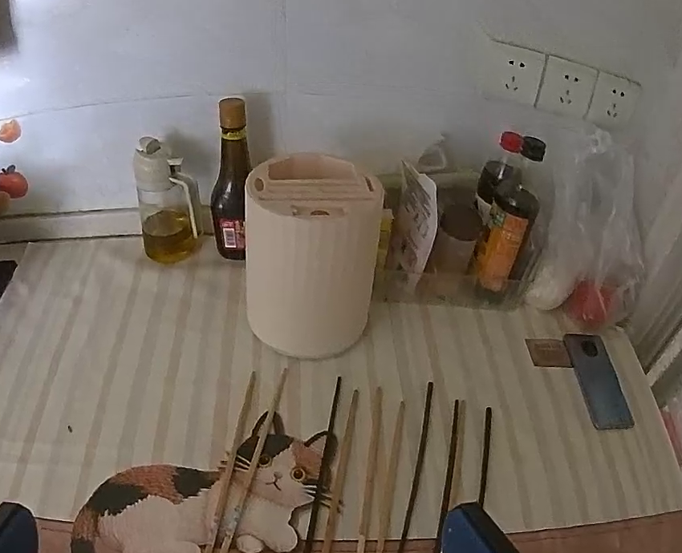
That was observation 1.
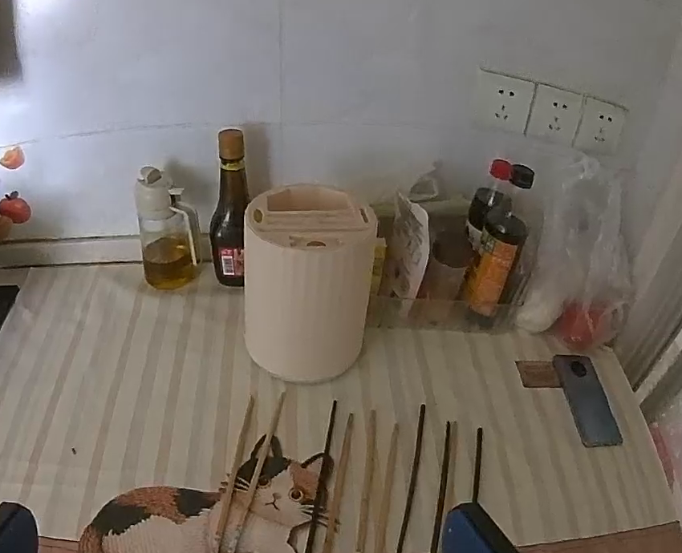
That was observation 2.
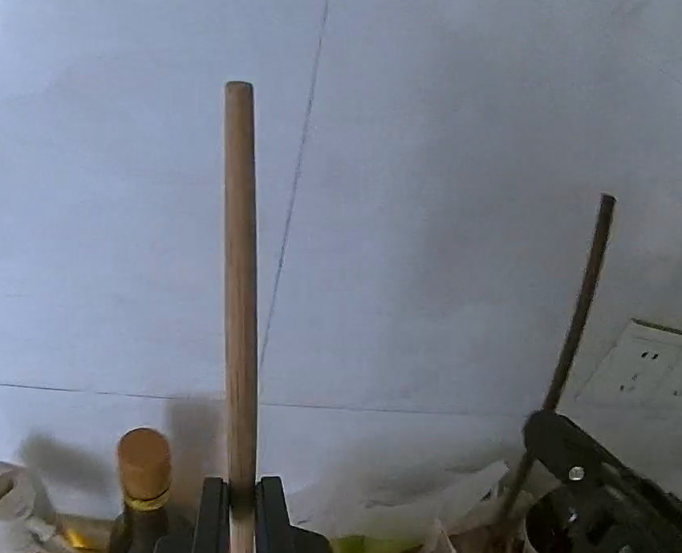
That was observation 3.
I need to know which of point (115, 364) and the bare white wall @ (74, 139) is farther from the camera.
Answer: Point (115, 364) sits farther back.
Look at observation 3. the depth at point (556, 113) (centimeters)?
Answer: Approximately 23.6 centimeters.
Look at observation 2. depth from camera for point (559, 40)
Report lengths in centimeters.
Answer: That's 60.8 centimeters.
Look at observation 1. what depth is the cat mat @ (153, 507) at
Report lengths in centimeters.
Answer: Maybe 43.3 centimeters.
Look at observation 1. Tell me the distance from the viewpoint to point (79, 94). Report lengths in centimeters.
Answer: 60.0 centimeters from the camera.
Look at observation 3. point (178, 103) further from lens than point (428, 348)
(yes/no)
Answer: no
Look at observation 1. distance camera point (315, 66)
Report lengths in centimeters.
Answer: 62.3 centimeters from the camera.
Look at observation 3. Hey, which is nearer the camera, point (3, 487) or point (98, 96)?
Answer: Should be point (98, 96).
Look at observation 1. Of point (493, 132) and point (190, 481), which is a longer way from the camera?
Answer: Farther: point (493, 132)
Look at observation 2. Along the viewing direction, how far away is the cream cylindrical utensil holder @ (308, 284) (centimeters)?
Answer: Depth: 52.0 centimeters.
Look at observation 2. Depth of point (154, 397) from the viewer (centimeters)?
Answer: It's 57.0 centimeters away.
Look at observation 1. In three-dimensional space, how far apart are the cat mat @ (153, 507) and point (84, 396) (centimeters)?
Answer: About 17.6 centimeters apart.
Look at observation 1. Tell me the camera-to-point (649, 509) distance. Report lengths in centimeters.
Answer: The camera is 49.5 centimeters from point (649, 509).
